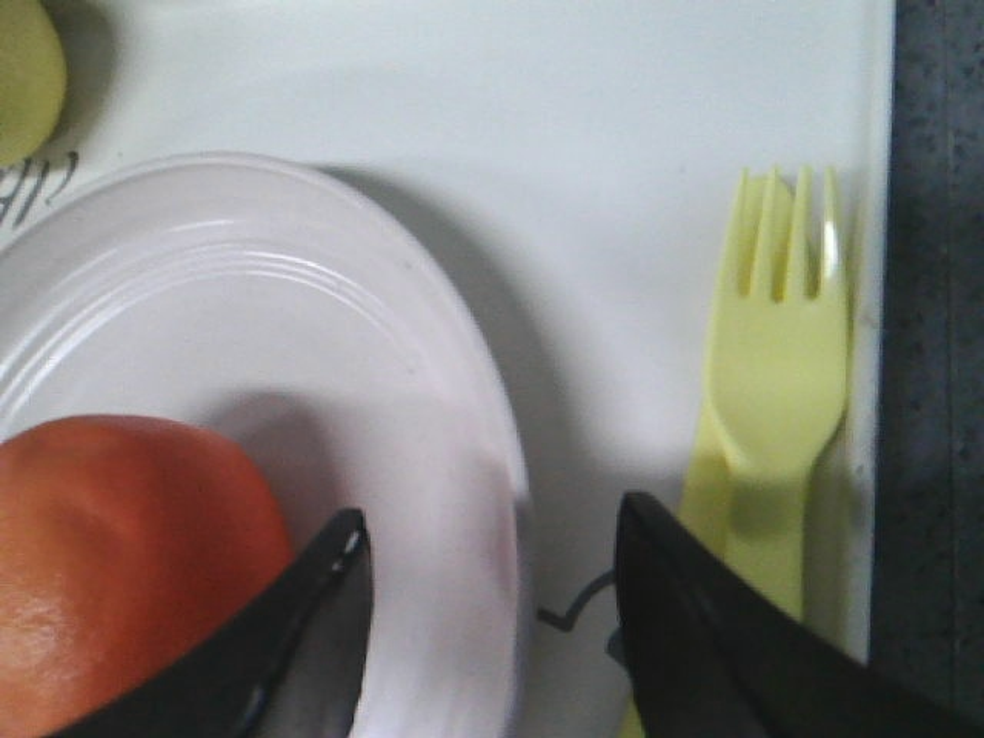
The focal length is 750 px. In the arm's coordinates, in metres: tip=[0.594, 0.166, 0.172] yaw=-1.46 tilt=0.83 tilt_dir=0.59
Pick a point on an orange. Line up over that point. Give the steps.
Orange: at (123, 552)
Spot straight below the gripper: (576, 568)
Error right in the picture ≈ -0.062 m
Error up in the picture ≈ 0.003 m
Picture right, in the arm's axes = (cos(yaw), sin(yaw)) = (cos(-1.46), sin(-1.46)) = (0.111, -0.994)
Picture up, in the arm's axes = (-sin(yaw), cos(yaw)) = (0.994, 0.111)
Move = error right * picture right + error up * picture up = -0.062 * (0.111, -0.994) + 0.003 * (0.994, 0.111) = (-0.004, 0.062) m
Target = tip + move = (0.594, 0.166) + (-0.004, 0.062) = (0.590, 0.228) m
Distance to move = sqrt((-0.004)^2 + 0.062^2) = 0.062 m
Lined up before moving (within 0.02 m)? 0.062 >= 0.02, so no
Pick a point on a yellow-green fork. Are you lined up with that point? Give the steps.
Yellow-green fork: at (778, 385)
Spot straight below the gripper: (576, 568)
Error right in the picture ≈ 0.041 m
Error up in the picture ≈ 0.028 m
Picture right, in the arm's axes = (cos(yaw), sin(yaw)) = (cos(-1.46), sin(-1.46)) = (0.111, -0.994)
Picture up, in the arm's axes = (-sin(yaw), cos(yaw)) = (0.994, 0.111)
Move = error right * picture right + error up * picture up = 0.041 * (0.111, -0.994) + 0.028 * (0.994, 0.111) = (0.032, -0.038) m
Target = tip + move = (0.594, 0.166) + (0.032, -0.038) = (0.626, 0.128) m
Distance to move = sqrt(0.032^2 + (-0.038)^2) = 0.050 m
Lined up (within 0.02 m)? 0.050 >= 0.02, so no
